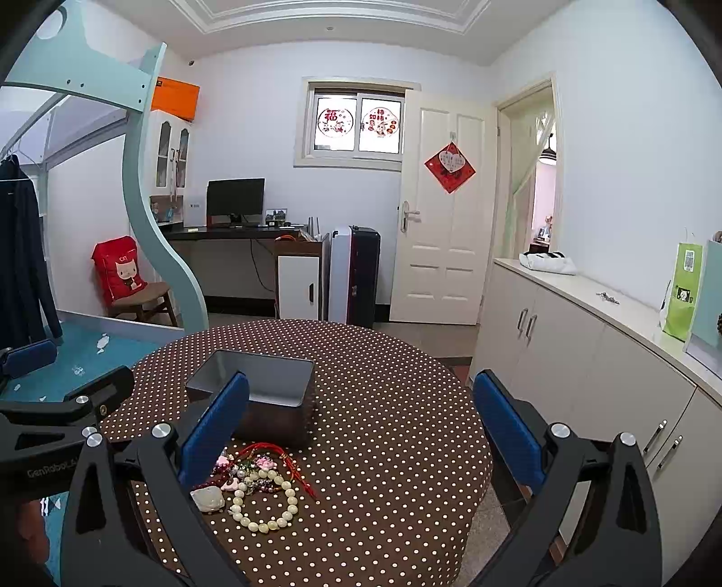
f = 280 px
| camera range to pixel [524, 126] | 175.6 cm |
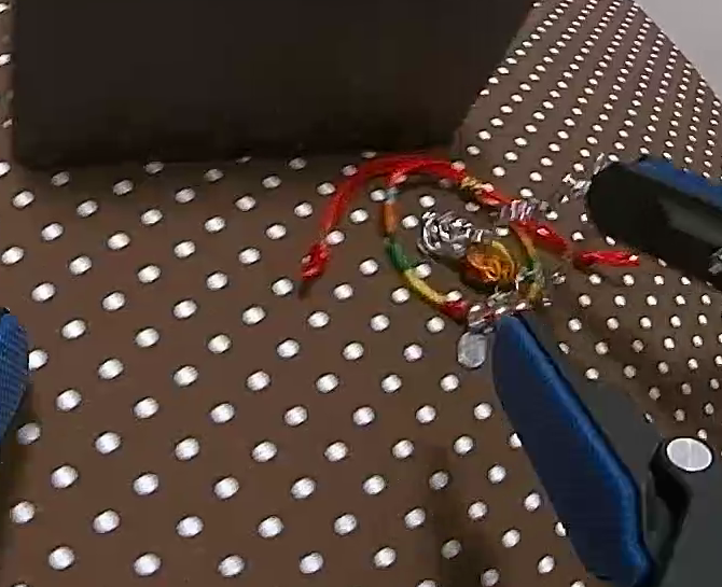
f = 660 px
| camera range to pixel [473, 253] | 19.6 cm |
